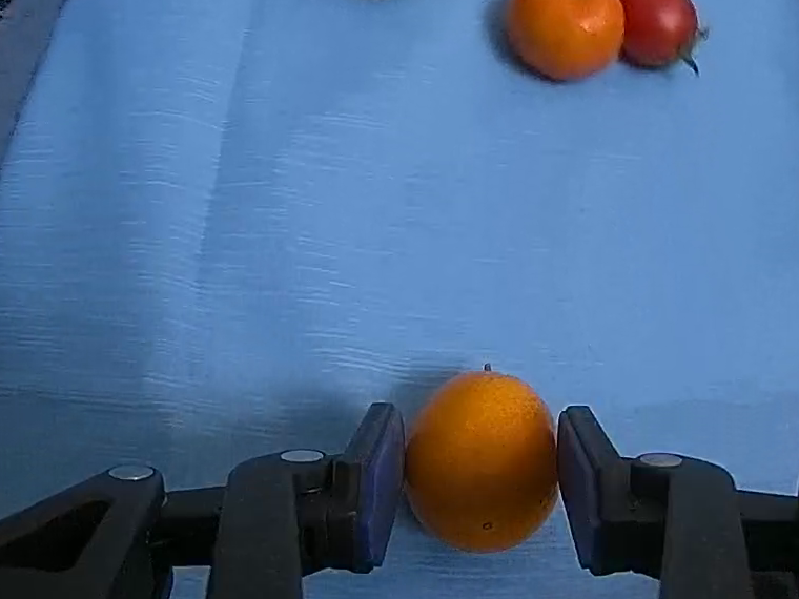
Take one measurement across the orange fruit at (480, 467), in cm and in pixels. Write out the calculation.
True span ≈ 3.8 cm
Opposite edges: (476, 373), (484, 552)
Apparent span = √((484 - 476)² + (552 - 373)²) = 179 px
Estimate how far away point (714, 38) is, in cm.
28.8
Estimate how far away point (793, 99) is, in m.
0.284
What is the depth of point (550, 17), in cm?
24.1
